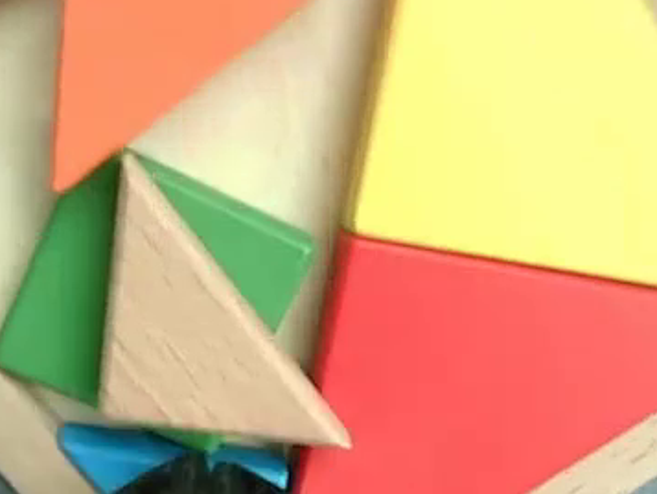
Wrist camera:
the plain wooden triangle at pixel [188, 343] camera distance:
4.1 inches.
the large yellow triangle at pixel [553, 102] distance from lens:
4.6 inches.
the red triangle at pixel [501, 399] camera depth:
4.8 inches.
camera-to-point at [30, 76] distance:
4.5 inches.
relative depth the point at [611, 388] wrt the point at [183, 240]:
0.8 inches.
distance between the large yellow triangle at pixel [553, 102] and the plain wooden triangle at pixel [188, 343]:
2.3 inches.
